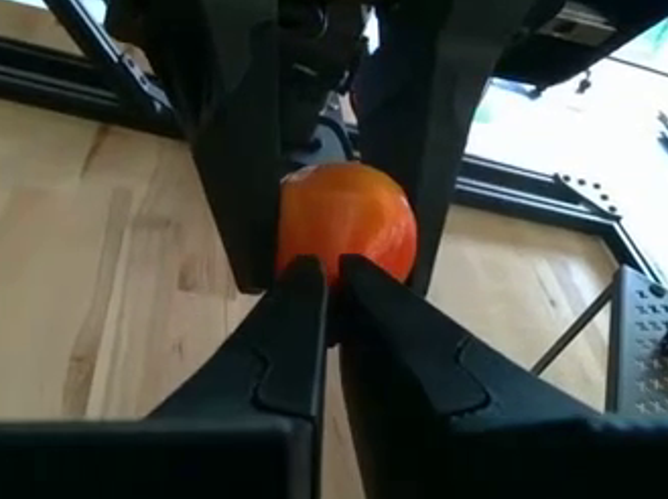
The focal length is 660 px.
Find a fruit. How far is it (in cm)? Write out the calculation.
Location: (346, 207)
Opposite edges: (281, 223), (415, 223)
Apparent span = 415 - 281 = 134 px
Real span: about 2.6 cm
Depth = focal length * real span / apparent span = 660 * 2.6 / 134 = 12.8 cm
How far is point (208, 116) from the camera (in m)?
0.134
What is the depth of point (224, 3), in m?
0.130
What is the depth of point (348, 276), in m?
0.096
